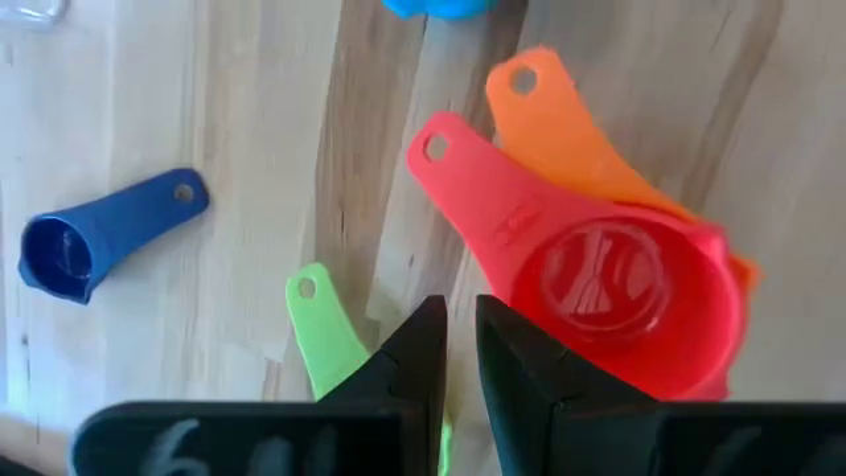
- If your gaze crosses the photo side to side and lands on the green cup located at 324,336 later than the red cup located at 621,298, which edge is it heading toward, right or left?
- Left
- If the orange cup located at 562,126 is handed over to where the green cup located at 324,336 sits, which way does it travel in the image, right or left?
- Left
- Which way should the gripper drift, right or left, to steer clear of the orange cup located at 562,126?
- Left
- Answer false or true: in the wrist camera view, the gripper is to the left of the red cup located at 621,298.
- True
- Using top-left origin pixel coordinates, which of the orange cup located at 562,126 or the green cup located at 324,336 has the maximum vertical coordinate?
- The green cup
